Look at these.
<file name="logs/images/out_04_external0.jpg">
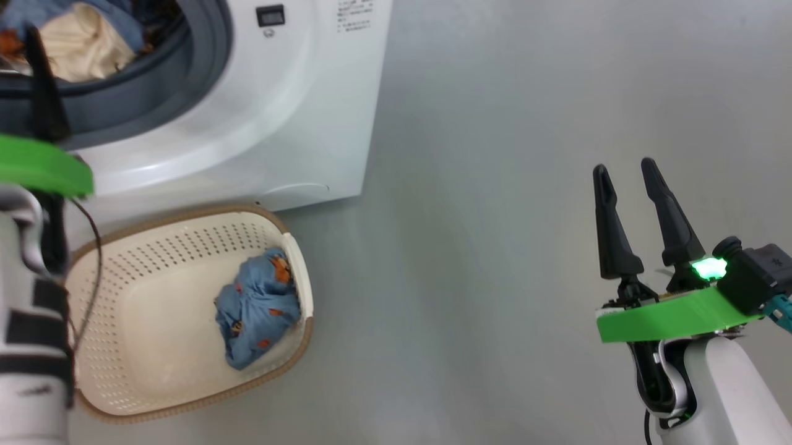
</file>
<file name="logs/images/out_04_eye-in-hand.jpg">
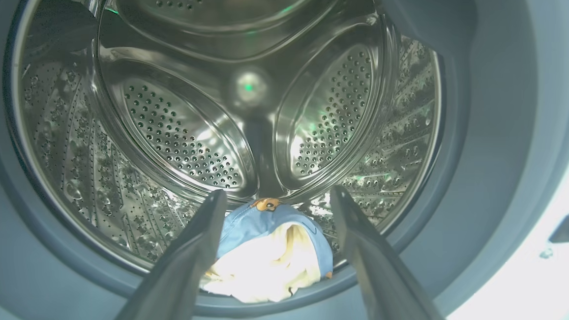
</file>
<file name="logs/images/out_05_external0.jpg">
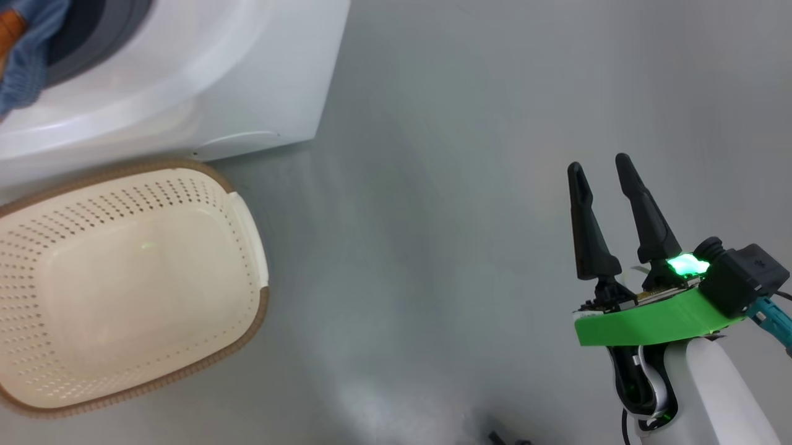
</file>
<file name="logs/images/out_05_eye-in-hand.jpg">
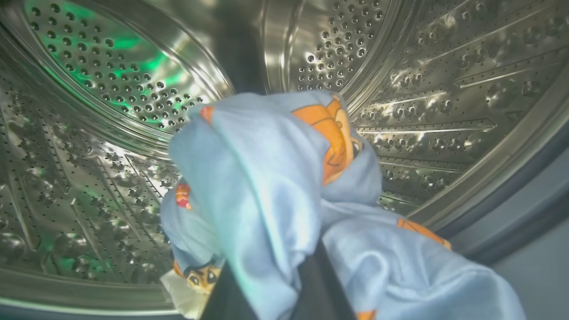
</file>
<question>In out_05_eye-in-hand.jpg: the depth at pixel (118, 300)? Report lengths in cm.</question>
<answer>The distance between the lens and pixel (118, 300) is 15.3 centimetres.</answer>
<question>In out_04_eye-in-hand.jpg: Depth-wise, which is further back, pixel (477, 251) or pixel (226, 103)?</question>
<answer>Comparing how far pixel (477, 251) and pixel (226, 103) are from the camera, the farther is pixel (226, 103).</answer>
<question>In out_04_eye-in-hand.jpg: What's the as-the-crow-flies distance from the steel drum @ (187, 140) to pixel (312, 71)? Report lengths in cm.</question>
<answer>Going straight from the steel drum @ (187, 140) to pixel (312, 71) covers 26.2 centimetres.</answer>
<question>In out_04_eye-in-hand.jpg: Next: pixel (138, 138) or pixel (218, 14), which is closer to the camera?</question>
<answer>Depth-wise, of pixel (138, 138) and pixel (218, 14), the nearer is pixel (218, 14).</answer>
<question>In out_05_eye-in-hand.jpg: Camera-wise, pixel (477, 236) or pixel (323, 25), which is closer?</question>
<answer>Checking pixel (477, 236) against pixel (323, 25), the one with less depth is pixel (477, 236).</answer>
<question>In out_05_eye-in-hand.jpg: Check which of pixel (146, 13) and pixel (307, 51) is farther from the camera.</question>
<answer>Comparing how far pixel (146, 13) and pixel (307, 51) are from the camera, the farther is pixel (307, 51).</answer>
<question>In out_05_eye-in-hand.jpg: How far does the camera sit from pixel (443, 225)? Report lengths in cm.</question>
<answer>Along the camera's viewing axis, pixel (443, 225) is 12.5 centimetres out.</answer>
